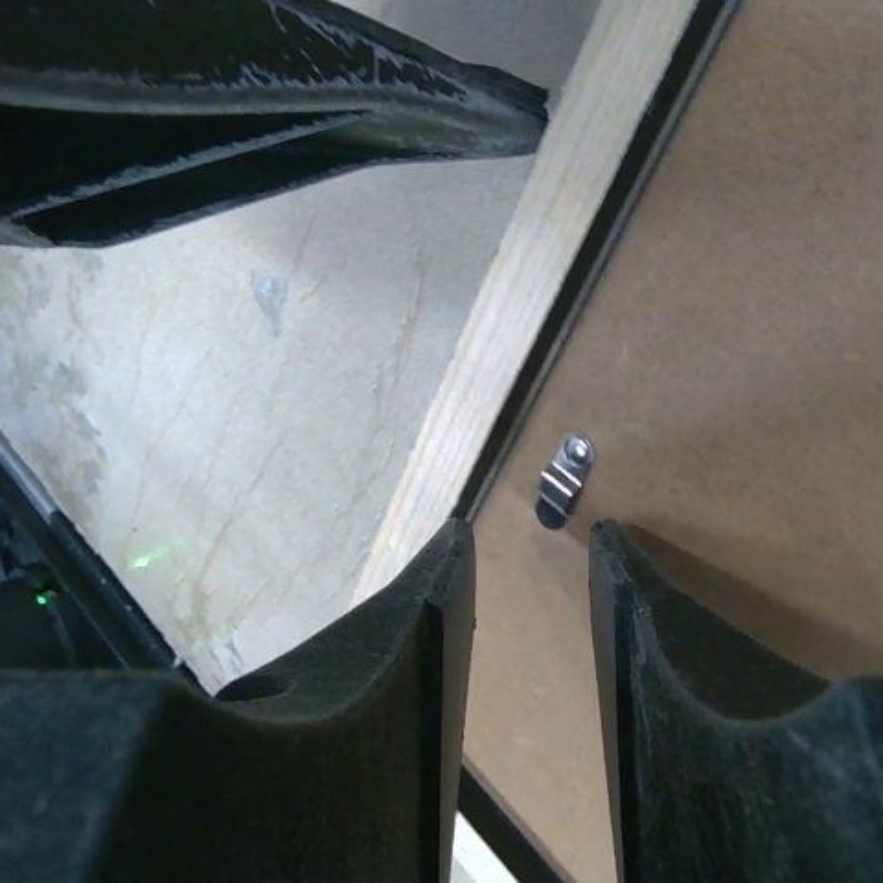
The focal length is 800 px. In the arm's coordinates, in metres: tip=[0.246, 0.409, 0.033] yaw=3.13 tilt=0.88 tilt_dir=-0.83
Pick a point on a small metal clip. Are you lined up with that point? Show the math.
Small metal clip: at (563, 477)
Spot straight below the gripper: (569, 519)
Offset right in the picture: about -0.001 m
Offset up in the picture: about 0.008 m
Picture right, in the arm's axes = (cos(yaw), sin(yaw)) = (cos(3.13), sin(3.13)) = (-1.000, 0.012)
Picture up, in the arm's axes = (-sin(yaw), cos(yaw)) = (-0.012, -1.000)
Move = offset right * picture right + offset up * picture up = -0.001 * (-1.000, 0.012) + 0.008 * (-0.012, -1.000) = (0.001, -0.008) m
Goal = tip + move = (0.246, 0.409) + (0.001, -0.008) = (0.247, 0.401) m
Length of the move = sqrt(0.001^2 + (-0.008)^2) = 0.008 m
Lined up (within 0.02 m)? 0.008 < 0.02, so yes
